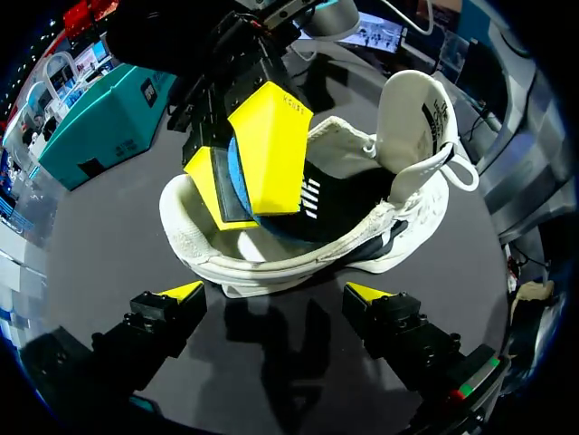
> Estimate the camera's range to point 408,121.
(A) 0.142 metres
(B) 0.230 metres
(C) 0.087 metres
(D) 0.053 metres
C
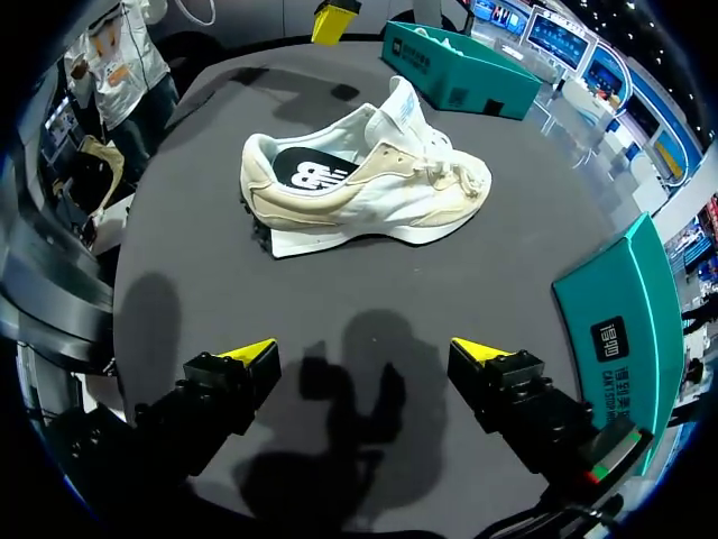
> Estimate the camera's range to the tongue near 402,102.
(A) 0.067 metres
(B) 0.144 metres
B
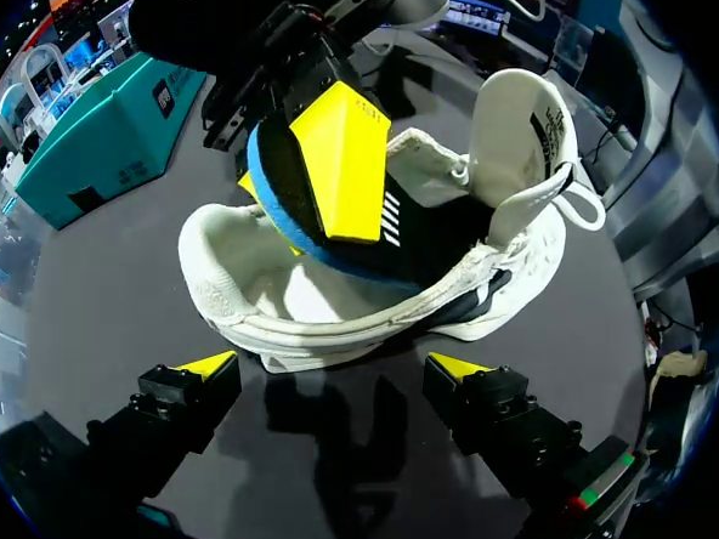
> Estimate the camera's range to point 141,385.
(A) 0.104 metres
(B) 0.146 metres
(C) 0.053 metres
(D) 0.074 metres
C
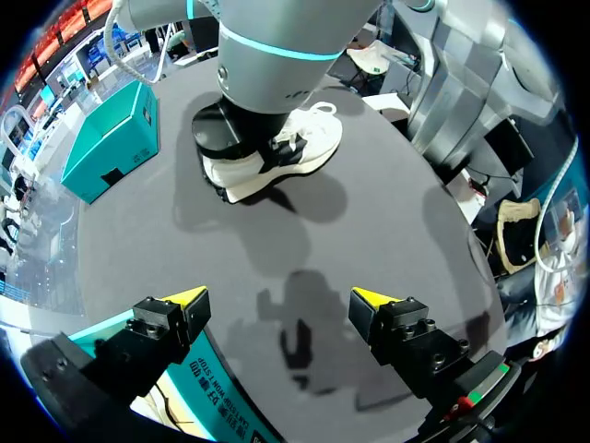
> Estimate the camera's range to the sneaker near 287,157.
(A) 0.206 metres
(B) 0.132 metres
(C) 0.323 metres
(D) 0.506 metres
C
